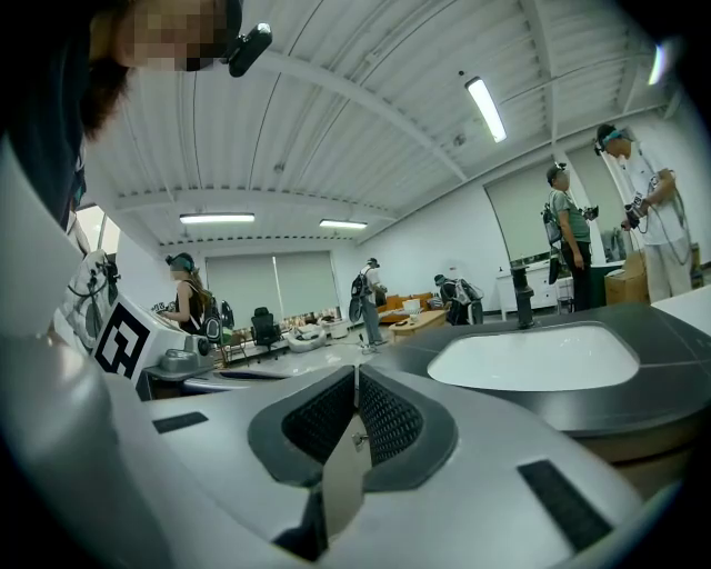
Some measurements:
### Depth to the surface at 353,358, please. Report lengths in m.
Around 2.56 m.

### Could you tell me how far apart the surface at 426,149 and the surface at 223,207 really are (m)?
About 3.36 m.

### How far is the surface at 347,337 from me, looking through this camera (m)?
Somewhere near 4.01 m.

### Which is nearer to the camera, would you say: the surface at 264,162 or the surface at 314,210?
The closer one is the surface at 264,162.

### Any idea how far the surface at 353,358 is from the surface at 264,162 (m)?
Somewhere around 3.10 m.

